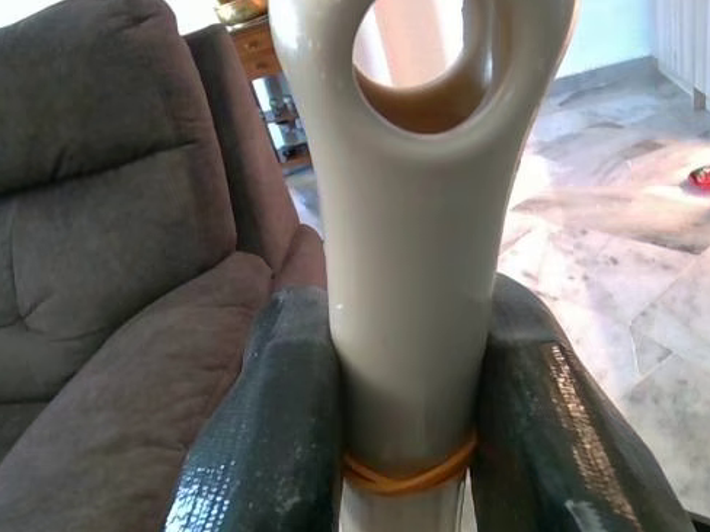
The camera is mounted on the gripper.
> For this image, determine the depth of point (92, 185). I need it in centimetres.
~84.4 centimetres
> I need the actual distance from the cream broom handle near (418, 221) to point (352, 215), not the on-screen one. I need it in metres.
~0.007 metres
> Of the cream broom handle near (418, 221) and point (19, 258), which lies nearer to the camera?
the cream broom handle near (418, 221)
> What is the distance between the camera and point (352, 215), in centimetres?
~6.4 centimetres
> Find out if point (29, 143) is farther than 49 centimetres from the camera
yes
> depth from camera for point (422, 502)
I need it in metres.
~0.086 metres
